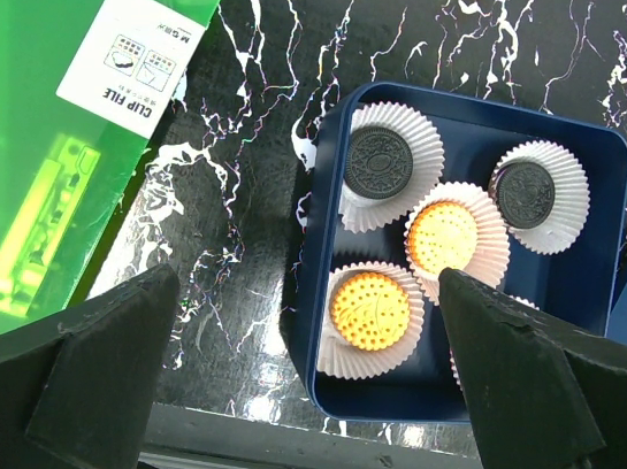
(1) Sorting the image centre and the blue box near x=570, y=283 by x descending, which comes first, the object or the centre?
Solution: the object
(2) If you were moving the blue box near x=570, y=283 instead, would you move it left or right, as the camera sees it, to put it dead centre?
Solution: left
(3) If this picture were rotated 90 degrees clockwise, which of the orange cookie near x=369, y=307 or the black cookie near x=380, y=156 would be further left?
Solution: the orange cookie
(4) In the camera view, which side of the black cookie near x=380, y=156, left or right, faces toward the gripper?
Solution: left
